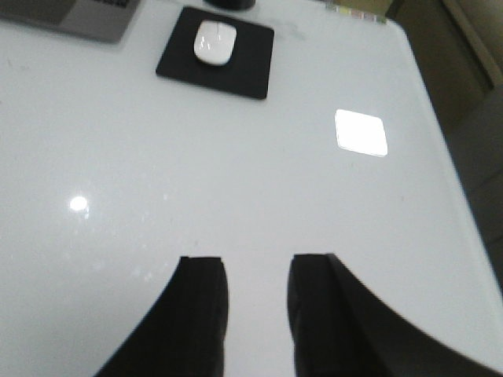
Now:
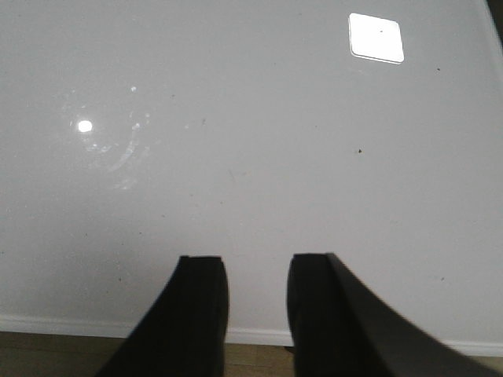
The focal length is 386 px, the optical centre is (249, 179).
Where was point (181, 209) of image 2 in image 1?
hidden
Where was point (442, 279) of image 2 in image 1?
out of view
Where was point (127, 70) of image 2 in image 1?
[132, 199]
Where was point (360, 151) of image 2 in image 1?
hidden
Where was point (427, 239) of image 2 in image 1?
hidden
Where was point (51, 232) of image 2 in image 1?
[51, 354]
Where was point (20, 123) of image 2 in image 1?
[35, 248]
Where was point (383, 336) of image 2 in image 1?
on the gripper
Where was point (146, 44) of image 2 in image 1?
[150, 175]
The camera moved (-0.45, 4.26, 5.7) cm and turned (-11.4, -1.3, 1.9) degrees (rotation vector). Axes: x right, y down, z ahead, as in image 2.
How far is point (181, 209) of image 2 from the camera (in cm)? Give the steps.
Match in image 1: hidden, so can't triangulate
Estimated depth ≈ 31.0 cm
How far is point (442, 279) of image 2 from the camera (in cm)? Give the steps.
Match in image 1: out of view, so can't triangulate
Estimated depth ≈ 33.0 cm
